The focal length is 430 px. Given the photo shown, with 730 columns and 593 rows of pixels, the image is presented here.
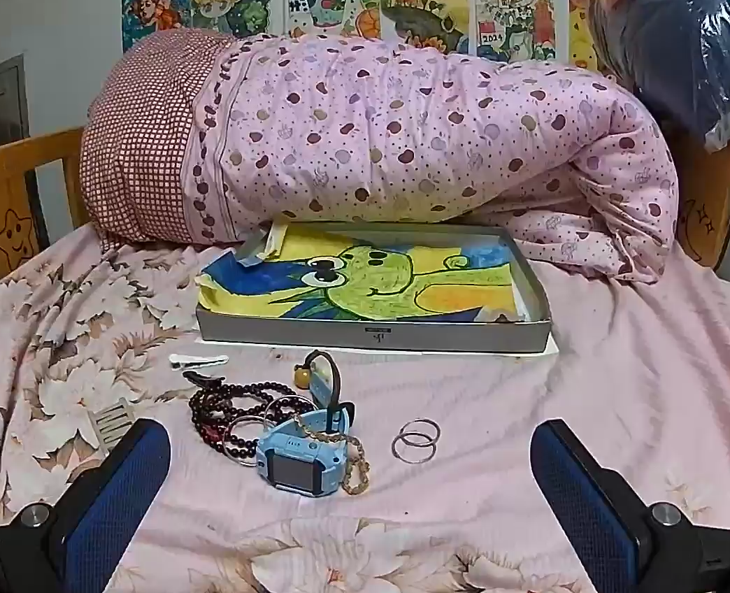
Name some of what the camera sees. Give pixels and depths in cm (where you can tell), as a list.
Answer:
- gold chain (355, 467)
- rolled pink quilt (394, 149): 49.7 cm
- shallow grey tray (373, 336): 38.0 cm
- white hair clip (198, 362): 36.6 cm

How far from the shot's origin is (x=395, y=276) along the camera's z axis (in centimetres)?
51.5

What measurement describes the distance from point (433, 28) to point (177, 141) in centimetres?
86.9

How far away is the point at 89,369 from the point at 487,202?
0.497 meters

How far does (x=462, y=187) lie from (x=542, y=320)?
20.7 cm

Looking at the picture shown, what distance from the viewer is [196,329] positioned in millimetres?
426

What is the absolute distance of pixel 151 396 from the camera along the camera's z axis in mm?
324

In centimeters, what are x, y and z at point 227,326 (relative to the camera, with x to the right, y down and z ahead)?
(-13.1, 2.9, 39.5)

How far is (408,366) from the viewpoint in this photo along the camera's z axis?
14.49 inches

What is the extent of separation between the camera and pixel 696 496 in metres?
0.198

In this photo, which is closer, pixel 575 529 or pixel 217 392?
pixel 575 529

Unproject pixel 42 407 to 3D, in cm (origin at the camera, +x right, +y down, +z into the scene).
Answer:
(-28.1, 9.7, 28.9)

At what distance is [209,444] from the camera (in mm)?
272

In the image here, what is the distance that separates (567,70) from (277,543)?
640 millimetres

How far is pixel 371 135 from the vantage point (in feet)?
1.665

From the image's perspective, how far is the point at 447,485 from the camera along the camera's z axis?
24.7 centimetres

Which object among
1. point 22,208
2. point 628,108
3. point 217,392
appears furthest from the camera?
point 22,208

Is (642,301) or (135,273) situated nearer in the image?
(642,301)
